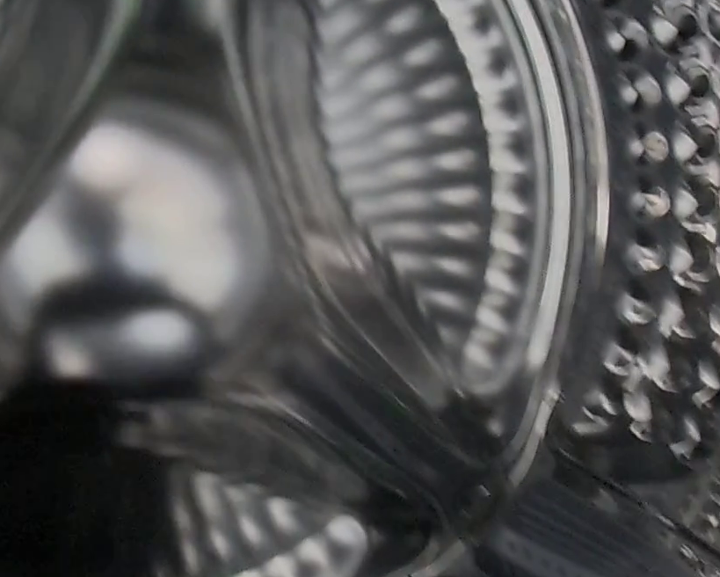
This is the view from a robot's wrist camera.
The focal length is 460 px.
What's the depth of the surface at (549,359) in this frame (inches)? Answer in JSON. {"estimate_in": 11.1}
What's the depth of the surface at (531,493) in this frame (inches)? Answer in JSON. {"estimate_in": 10.2}
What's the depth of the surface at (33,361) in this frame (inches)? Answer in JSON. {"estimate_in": 4.6}
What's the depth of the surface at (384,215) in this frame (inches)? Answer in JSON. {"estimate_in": 7.7}
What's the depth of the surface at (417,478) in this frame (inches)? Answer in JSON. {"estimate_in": 9.5}
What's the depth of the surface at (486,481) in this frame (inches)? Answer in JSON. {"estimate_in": 10.8}
